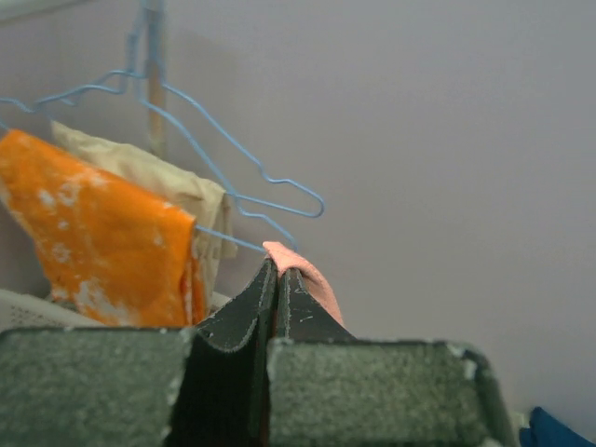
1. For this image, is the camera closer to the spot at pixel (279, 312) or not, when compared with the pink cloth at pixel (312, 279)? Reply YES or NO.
YES
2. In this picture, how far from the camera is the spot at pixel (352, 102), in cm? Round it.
About 45 centimetres
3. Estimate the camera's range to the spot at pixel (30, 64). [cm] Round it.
About 47 centimetres
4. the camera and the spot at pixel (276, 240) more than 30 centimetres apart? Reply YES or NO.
YES
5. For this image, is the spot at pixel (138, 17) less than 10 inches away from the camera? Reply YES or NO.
NO
